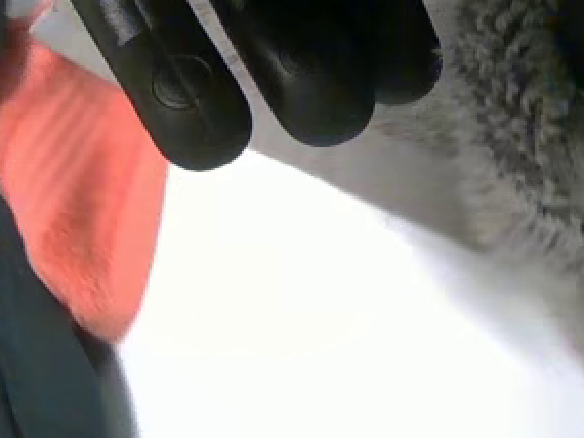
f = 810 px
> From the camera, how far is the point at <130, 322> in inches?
Around 12.9 inches.
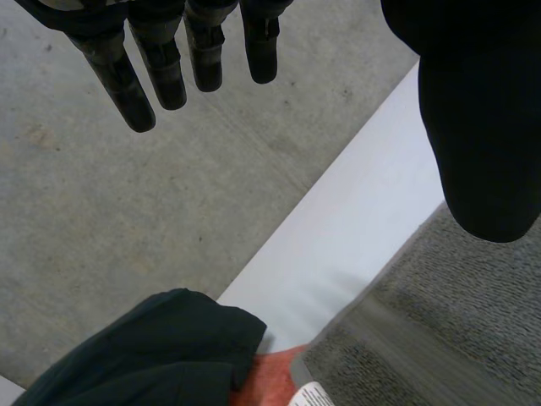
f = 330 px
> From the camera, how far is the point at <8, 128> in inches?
Around 20.2 inches.
